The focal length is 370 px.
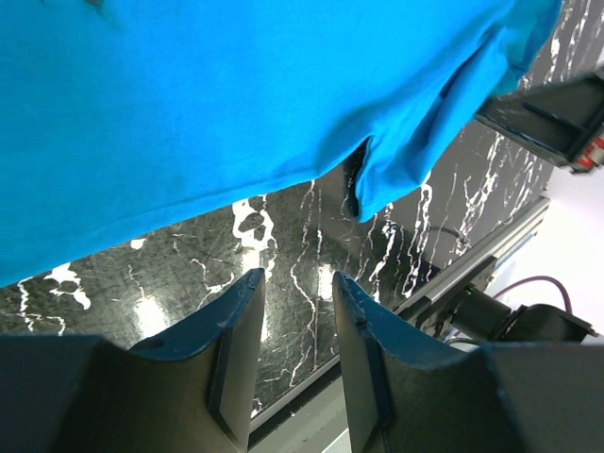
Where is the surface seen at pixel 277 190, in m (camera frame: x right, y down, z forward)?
(-0.014, -0.021, 0.199)

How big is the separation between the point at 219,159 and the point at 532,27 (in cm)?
29.1

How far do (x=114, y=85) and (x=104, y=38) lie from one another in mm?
15

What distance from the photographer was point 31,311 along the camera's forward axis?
146 millimetres

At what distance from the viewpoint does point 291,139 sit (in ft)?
0.641

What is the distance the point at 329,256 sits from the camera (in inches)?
10.68

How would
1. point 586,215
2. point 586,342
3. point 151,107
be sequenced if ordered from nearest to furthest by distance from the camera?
1. point 151,107
2. point 586,342
3. point 586,215

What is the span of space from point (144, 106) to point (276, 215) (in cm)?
9.6

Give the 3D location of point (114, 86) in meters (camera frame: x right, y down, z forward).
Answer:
(-0.067, -0.051, 0.130)

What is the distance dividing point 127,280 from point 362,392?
128 mm

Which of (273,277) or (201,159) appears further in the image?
(273,277)

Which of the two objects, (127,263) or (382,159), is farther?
(382,159)

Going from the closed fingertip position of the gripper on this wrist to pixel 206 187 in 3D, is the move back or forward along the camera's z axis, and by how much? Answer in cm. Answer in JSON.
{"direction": "forward", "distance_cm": 2.4}

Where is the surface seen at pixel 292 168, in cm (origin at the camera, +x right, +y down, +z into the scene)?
(-0.6, -3.4, 20.2)

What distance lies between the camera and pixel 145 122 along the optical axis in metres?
0.143

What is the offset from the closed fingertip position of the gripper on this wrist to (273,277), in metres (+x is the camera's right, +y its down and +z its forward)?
(-0.018, 0.012, 0.089)

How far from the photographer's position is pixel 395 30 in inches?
8.35

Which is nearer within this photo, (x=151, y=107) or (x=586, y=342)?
(x=151, y=107)

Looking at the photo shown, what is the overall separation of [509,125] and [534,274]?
1.898 ft

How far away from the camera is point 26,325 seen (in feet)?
0.484

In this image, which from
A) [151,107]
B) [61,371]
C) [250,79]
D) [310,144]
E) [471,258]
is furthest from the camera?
[471,258]

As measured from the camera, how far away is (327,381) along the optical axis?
366mm

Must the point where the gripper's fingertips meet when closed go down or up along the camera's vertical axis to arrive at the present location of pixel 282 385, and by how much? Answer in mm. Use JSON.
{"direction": "down", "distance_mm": 111}

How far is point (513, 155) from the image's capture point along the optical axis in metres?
0.437

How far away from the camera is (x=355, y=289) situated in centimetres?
11.7

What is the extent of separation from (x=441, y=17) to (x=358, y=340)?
22.9 centimetres

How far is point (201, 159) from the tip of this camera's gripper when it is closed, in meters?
0.069
